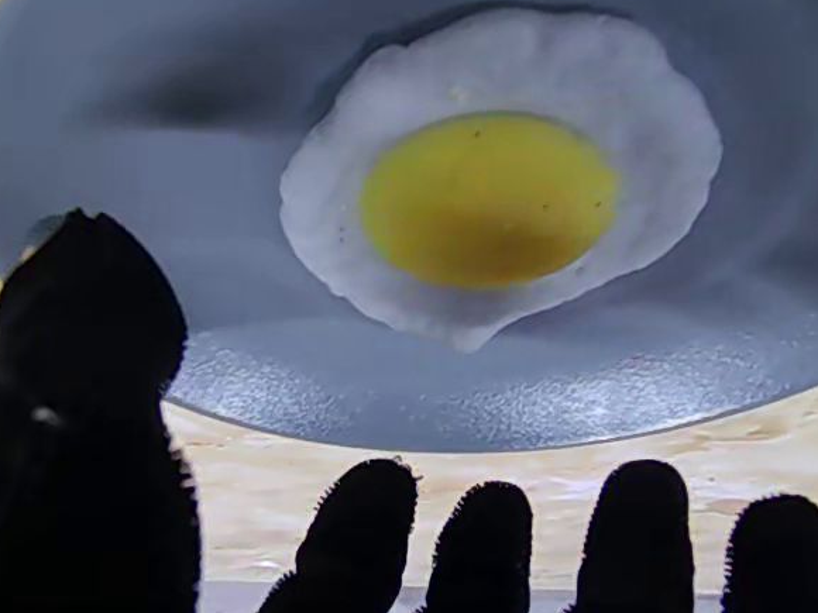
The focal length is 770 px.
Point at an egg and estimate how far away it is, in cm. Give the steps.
Location: (495, 179)
Edge pixels: (300, 260), (683, 76)
Apparent size = sqrt((683 - 300)**2 + (260 - 76)**2) = 425 px
Actual size ~ 7.5 cm
Depth = focal length * actual size / apparent size = 770 * 7.5 / 425 = 13.6 cm
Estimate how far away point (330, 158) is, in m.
0.13
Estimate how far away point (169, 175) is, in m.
0.13
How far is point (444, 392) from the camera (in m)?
0.21
